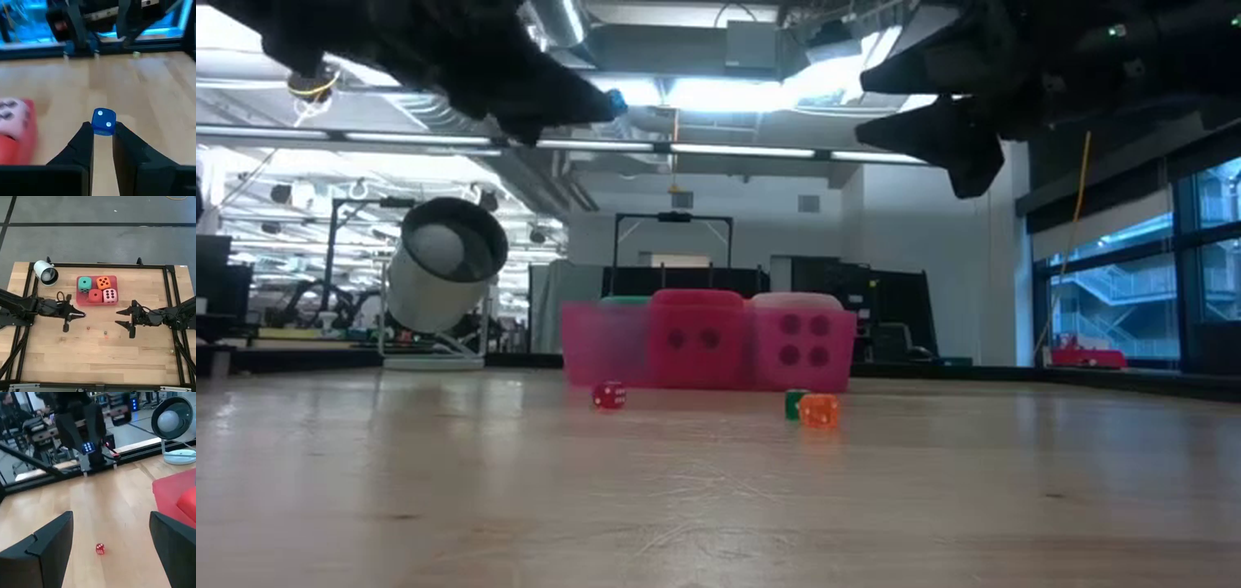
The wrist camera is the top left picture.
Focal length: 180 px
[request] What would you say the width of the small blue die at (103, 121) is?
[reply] 1.3 cm
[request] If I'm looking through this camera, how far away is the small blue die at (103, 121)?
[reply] 10.1 cm
